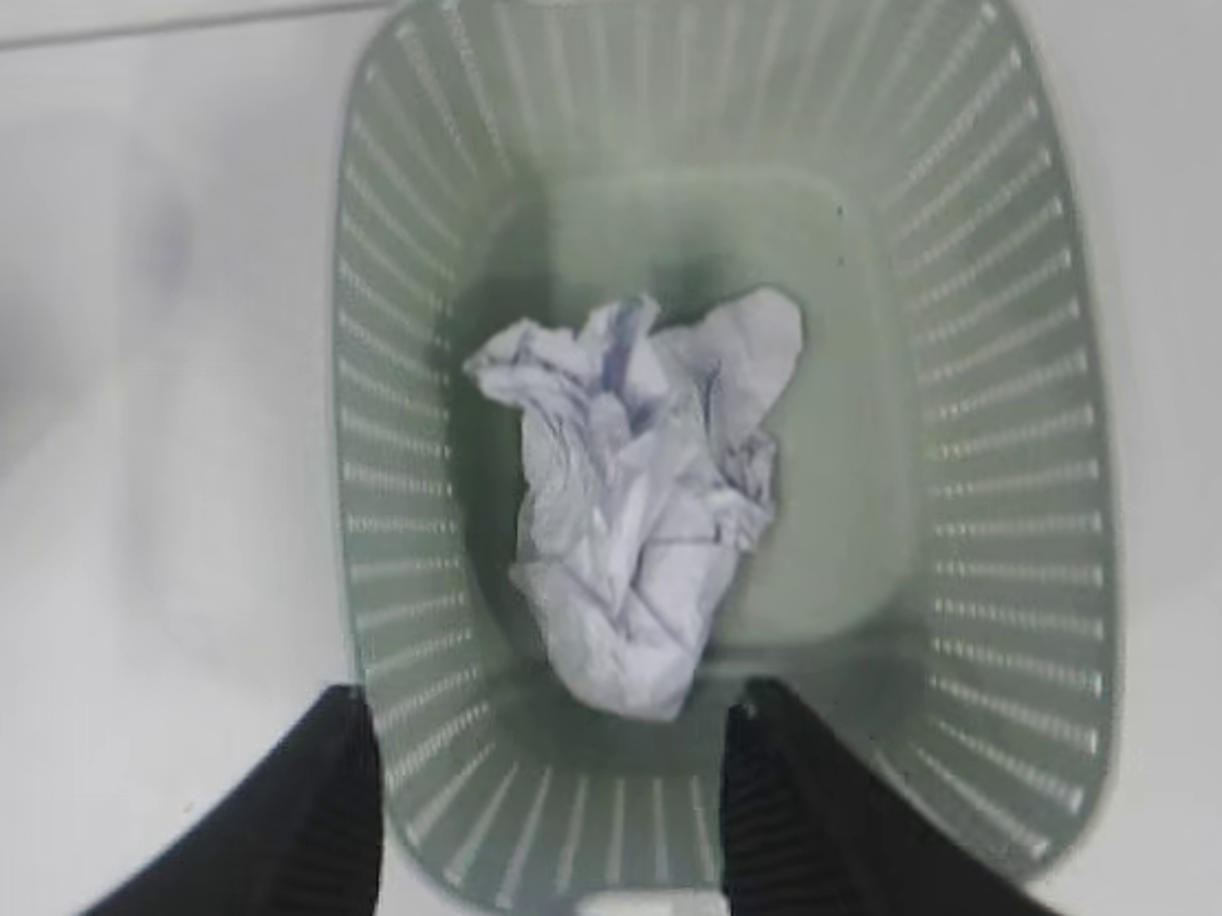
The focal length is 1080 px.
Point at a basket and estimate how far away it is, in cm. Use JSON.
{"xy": [399, 551], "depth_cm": 25.9}
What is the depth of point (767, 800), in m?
0.099
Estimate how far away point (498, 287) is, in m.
0.315
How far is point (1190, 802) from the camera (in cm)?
29.5
